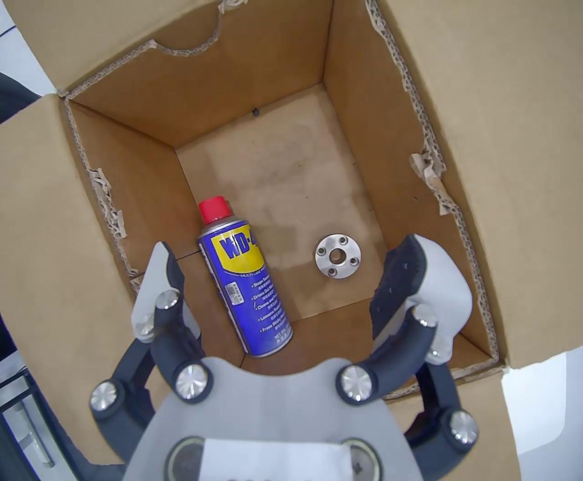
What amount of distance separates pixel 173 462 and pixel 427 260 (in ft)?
0.31

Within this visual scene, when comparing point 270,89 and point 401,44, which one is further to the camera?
point 270,89

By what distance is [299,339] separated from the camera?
26.2 cm

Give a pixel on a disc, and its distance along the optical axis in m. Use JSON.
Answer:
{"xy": [338, 256], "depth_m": 0.282}

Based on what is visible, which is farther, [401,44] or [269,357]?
[269,357]

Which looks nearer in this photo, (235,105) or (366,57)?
(366,57)

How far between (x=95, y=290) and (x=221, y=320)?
0.431 ft

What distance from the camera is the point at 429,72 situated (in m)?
0.12

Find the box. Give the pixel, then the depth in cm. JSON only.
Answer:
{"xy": [254, 90], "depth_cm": 23.8}

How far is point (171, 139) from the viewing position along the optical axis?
269mm

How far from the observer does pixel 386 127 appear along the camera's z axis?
17.1cm

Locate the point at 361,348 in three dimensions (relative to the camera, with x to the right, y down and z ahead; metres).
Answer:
(0.075, 0.117, 0.211)

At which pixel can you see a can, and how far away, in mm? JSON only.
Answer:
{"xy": [247, 282], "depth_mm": 244}

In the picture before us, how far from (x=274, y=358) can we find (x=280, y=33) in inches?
12.62

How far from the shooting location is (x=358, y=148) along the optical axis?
9.81 inches

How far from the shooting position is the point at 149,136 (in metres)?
0.24

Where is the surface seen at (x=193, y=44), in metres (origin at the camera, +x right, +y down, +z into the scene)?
(-0.071, -0.142, 0.156)

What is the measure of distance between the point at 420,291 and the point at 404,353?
2.4 centimetres

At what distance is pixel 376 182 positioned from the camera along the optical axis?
0.781 feet

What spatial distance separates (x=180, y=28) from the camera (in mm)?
140
